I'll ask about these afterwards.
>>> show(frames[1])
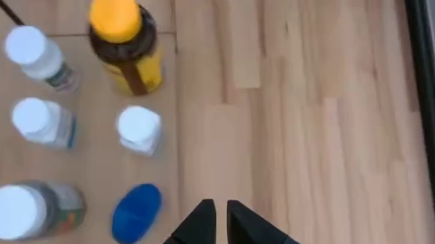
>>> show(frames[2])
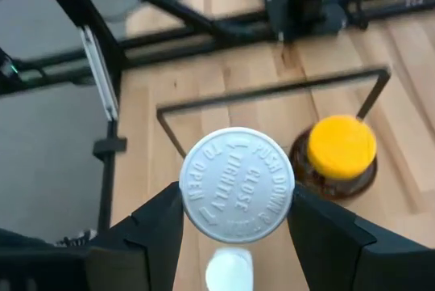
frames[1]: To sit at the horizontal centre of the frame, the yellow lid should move right.
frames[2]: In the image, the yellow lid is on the right.
